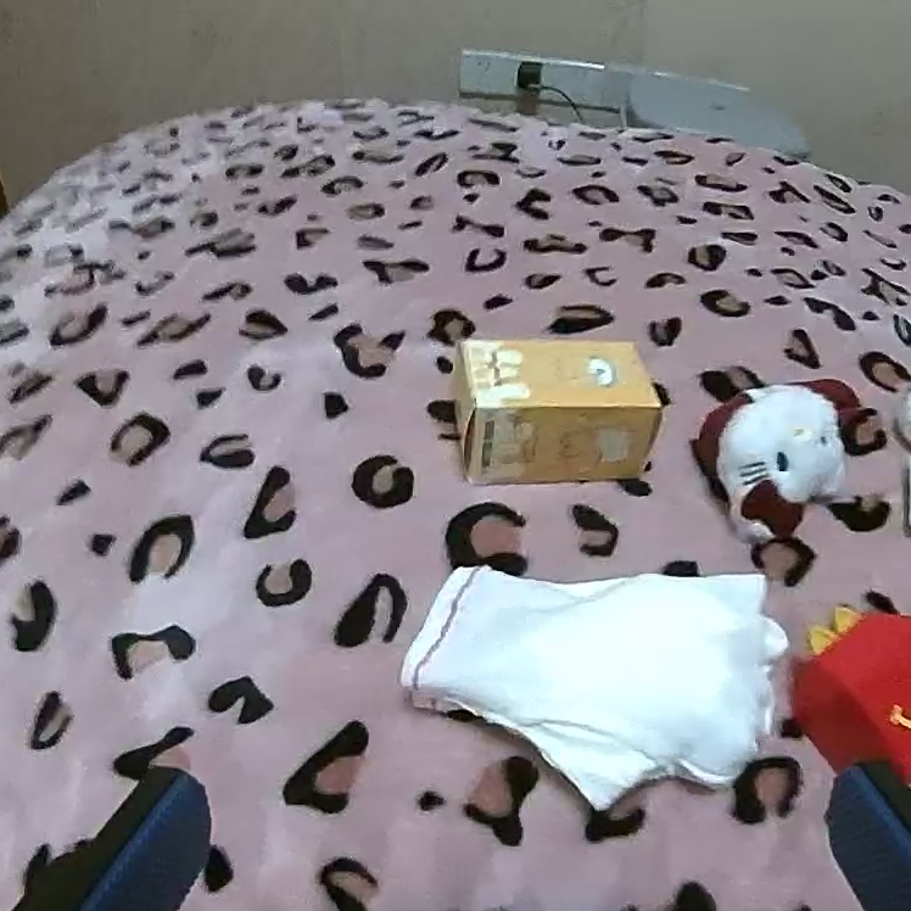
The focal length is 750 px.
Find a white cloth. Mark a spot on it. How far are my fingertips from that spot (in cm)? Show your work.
Where the fingertips would meet: at (520, 749), depth ≈ 13.1 cm
White cloth: at (632, 678), depth ≈ 24.7 cm
Forward = object depth − fingertip depth = 24.7 − 13.1 = 11.6 cm
Right of the fingertips ≈ 3.7 cm
Down from the fingertips ≈ 0.7 cm
Straight-line distance = √(forward² + right² + down²) = √(11.6² + 3.7² + 0.7²) = 12.2 cm
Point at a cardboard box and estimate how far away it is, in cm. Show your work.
Pixel: (543, 408)
Edges: (457, 412), (660, 407)
Size in pixels = √((660 − 457)² + (412 − 407)²) = 203 px
Actual size ≈ 8.5 cm
Distance = focal length × actual size ÷ size in pixels = 750 × 8.5 ÷ 203 = 31.4 cm
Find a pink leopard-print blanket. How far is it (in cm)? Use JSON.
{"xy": [138, 497], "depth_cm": 31.0}
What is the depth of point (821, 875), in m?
0.242
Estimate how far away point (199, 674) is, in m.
0.268
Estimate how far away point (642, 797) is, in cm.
25.8
